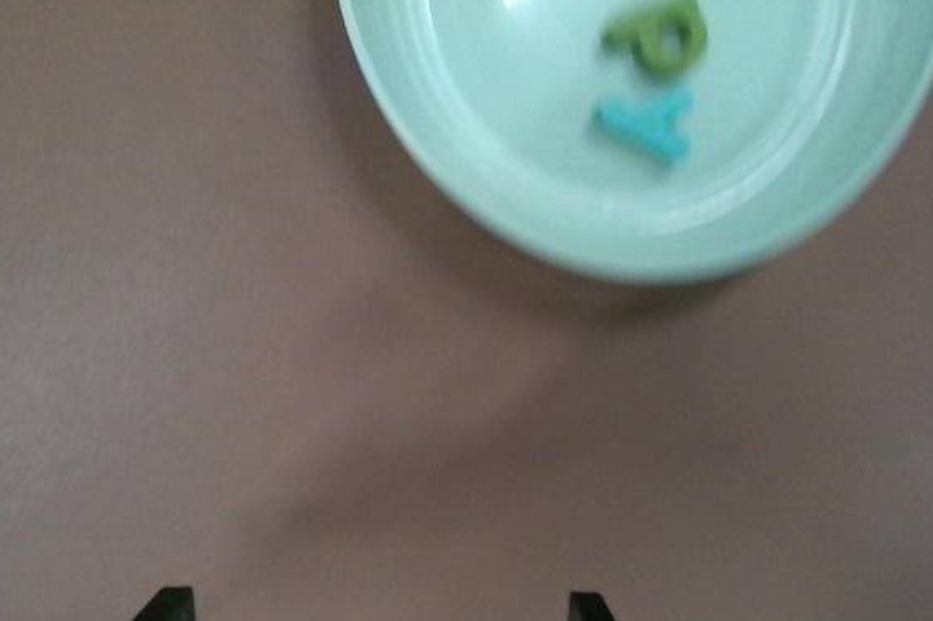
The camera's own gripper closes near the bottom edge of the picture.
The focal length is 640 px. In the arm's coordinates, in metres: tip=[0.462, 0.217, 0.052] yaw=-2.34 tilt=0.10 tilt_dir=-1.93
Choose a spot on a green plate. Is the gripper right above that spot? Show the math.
Green plate: at (492, 72)
Going straight down, the gripper lands at: (380, 531)
Offset right in the image ≈ 0.038 m
Offset up in the image ≈ 0.154 m
Image right, in the arm's axes = (cos(yaw), sin(yaw)) = (cos(-2.34), sin(-2.34)) = (-0.696, -0.718)
Image up, in the arm's axes = (-sin(yaw), cos(yaw)) = (0.718, -0.696)
Move = offset right * image right + offset up * image up = 0.038 * (-0.696, -0.718) + 0.154 * (0.718, -0.696) = (0.084, -0.134) m
Target = tip + move = (0.462, 0.217) + (0.084, -0.134) = (0.546, 0.083) m
Distance to move = sqrt(0.084^2 + (-0.134)^2) = 0.158 m
Lined up (within 0.02 m)? 0.158 >= 0.02, so no
